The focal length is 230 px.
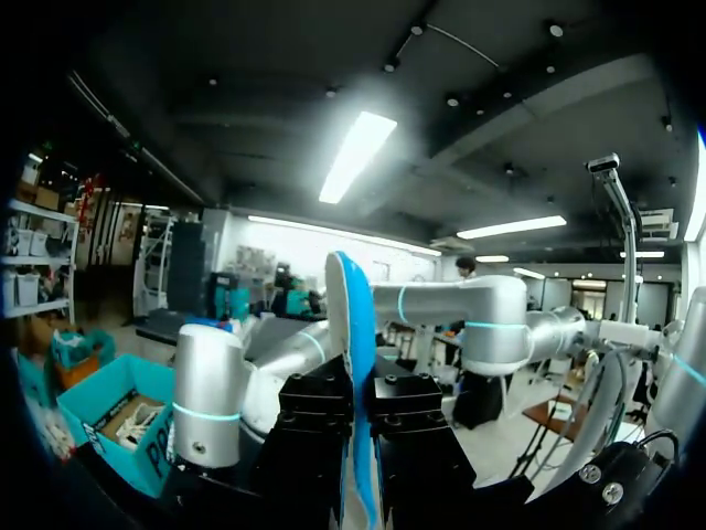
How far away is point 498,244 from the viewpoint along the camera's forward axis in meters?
5.00

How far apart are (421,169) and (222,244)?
4.43 metres

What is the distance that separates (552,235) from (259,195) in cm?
648.0

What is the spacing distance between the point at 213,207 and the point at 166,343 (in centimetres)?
450.4

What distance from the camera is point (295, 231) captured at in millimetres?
4982

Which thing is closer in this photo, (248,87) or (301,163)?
(248,87)

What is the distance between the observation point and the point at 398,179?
3.13 metres

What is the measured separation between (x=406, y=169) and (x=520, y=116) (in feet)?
5.91

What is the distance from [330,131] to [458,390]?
3120mm

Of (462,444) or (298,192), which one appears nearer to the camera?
(462,444)

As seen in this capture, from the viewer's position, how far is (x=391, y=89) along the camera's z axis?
1696 mm

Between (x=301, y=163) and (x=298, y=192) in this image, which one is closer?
(x=301, y=163)

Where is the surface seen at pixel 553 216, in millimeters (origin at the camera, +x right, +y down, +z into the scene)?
(2668, -752, 2331)

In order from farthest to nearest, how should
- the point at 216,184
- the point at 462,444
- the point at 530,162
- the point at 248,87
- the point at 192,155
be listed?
the point at 216,184, the point at 192,155, the point at 530,162, the point at 248,87, the point at 462,444

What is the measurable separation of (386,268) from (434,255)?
119.3 centimetres

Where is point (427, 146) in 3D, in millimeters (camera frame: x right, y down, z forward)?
(801, -1479, 2396)

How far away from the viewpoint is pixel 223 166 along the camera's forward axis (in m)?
3.45

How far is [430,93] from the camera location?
163.0 centimetres

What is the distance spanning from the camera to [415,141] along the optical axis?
241.6 cm

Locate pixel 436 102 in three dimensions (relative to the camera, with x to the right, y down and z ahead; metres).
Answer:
(0.738, -1.632, 1.727)

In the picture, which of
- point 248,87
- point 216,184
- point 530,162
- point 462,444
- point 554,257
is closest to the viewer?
point 462,444

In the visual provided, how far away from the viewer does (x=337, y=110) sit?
208.6cm

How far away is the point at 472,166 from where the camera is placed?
2.63 m
